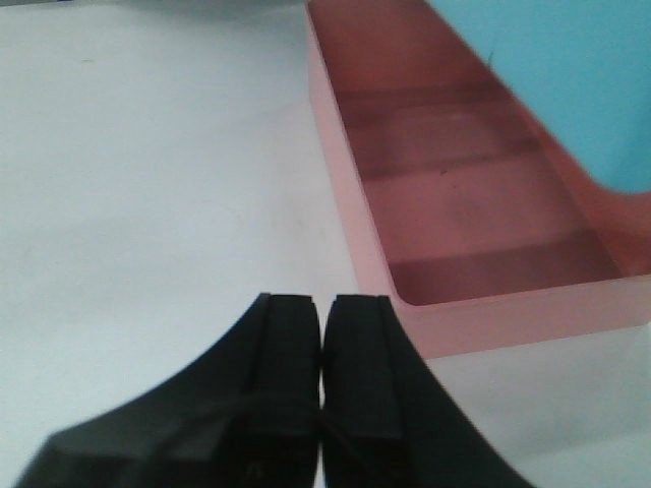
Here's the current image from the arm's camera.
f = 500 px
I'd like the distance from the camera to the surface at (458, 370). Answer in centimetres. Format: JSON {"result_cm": 34.4}
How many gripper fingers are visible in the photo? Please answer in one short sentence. There are two gripper fingers visible.
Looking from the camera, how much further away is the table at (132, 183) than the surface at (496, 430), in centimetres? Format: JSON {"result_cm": 9.6}
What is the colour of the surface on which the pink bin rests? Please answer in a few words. White or very pale
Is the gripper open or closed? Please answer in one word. Closed
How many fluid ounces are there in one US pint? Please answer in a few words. 16 US fluid ounces
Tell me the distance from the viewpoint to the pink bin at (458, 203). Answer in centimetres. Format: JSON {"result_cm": 42.9}
